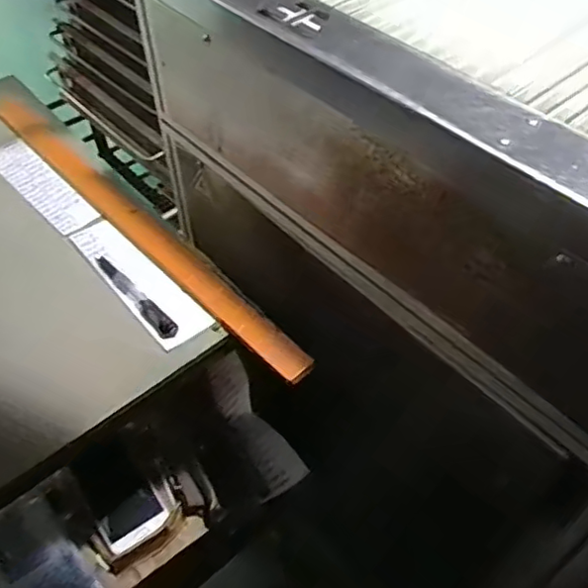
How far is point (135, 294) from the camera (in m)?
0.643
